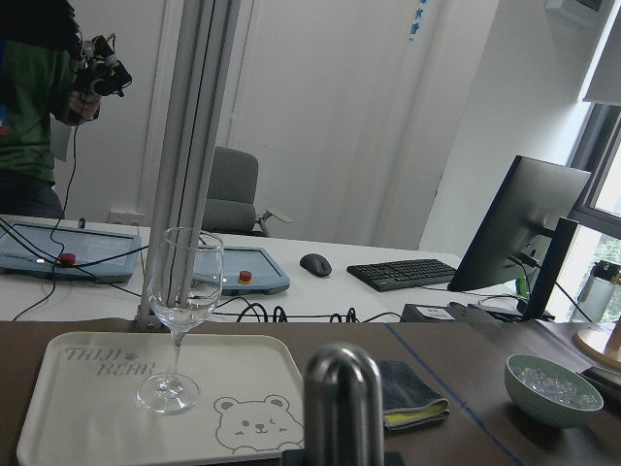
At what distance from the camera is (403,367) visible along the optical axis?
682 millimetres

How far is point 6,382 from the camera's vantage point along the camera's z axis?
0.487 metres

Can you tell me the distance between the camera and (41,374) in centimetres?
49.4

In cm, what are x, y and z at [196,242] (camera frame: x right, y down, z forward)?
(-12.6, 0.7, 49.7)

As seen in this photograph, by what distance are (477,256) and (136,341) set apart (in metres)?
0.699

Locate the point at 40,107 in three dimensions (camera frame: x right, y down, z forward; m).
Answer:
(-0.835, -0.396, 1.387)

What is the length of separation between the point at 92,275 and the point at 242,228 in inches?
51.62

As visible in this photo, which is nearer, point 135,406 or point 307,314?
point 135,406

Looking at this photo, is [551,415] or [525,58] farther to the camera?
[525,58]

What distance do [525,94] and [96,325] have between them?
2401 mm

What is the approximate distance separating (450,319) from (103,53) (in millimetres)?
1053

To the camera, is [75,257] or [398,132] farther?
[398,132]

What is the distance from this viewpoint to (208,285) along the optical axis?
46.9 centimetres

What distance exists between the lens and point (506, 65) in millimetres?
2246

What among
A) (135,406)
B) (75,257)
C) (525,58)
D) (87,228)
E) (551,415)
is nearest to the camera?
(135,406)

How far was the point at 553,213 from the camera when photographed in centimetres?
115.2

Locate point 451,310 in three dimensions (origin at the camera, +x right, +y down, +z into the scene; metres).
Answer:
(0.337, 0.178, 1.081)

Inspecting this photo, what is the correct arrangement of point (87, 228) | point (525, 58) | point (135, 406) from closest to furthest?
point (135, 406) < point (87, 228) < point (525, 58)

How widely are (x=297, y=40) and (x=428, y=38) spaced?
71.6 centimetres

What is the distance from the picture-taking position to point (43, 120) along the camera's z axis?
140.8 centimetres

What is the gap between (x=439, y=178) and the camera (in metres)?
2.347

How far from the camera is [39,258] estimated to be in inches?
36.38

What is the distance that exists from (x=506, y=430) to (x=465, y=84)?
6.460ft
